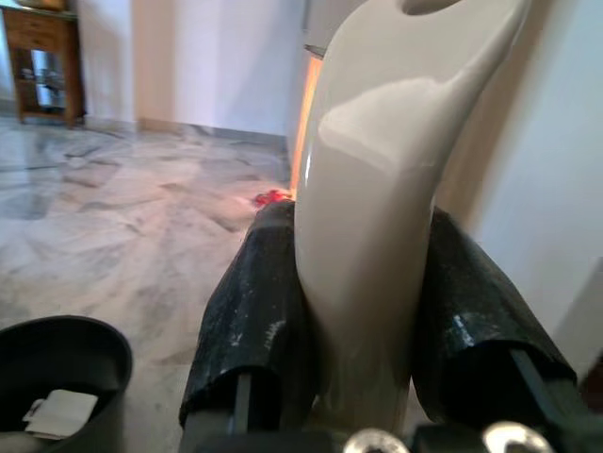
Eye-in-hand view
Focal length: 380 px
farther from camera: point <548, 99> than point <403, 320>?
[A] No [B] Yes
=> [B] Yes
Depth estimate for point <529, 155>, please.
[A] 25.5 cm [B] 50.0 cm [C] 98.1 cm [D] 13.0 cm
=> [C] 98.1 cm
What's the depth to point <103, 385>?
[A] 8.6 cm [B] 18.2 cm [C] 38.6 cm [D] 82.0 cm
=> [D] 82.0 cm
